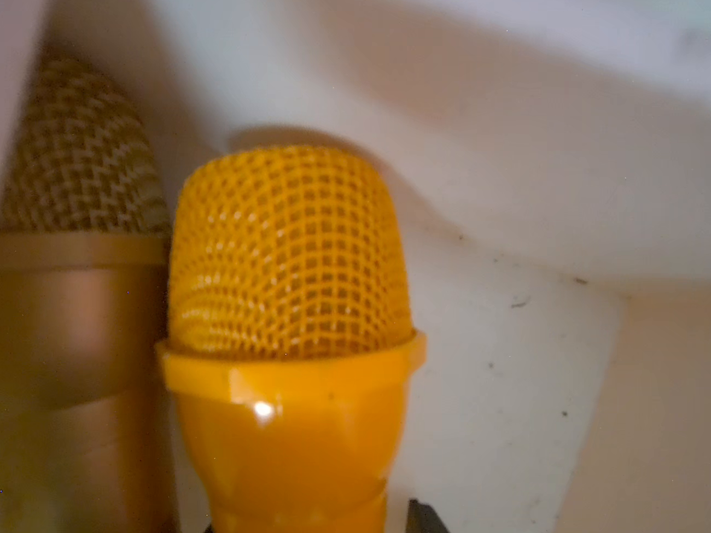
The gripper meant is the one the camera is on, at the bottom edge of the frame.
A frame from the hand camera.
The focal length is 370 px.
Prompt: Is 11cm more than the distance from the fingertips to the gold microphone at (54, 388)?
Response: Yes

